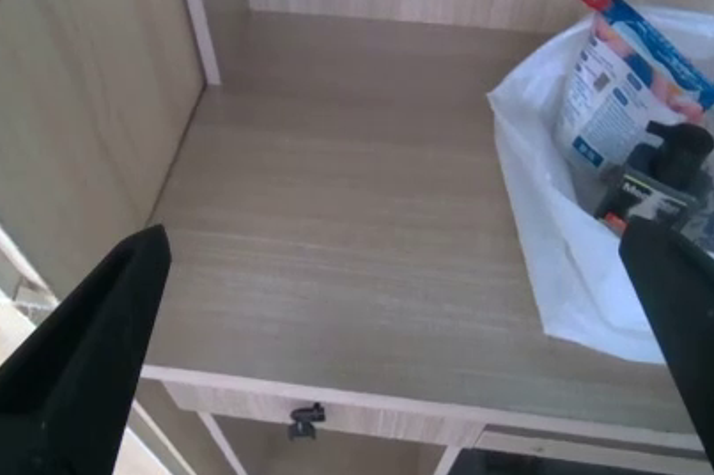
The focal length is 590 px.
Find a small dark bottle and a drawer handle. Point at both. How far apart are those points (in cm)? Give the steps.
Small dark bottle: at (651, 186), depth ≈ 43.5 cm
Drawer handle: at (305, 415), depth ≈ 48.5 cm
Offset in the image plane ≈ 31.6 cm
Depth offset = 48.5 − 43.5 = 5.0 cm
Total distance = √(offset in the image plane² + depth offset²) = √(31.6² + 5.0²) = 32.0 cm
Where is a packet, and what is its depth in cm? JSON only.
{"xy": [635, 84], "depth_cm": 48.5}
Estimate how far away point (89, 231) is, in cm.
43.1
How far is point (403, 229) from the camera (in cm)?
52.8
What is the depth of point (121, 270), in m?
0.111
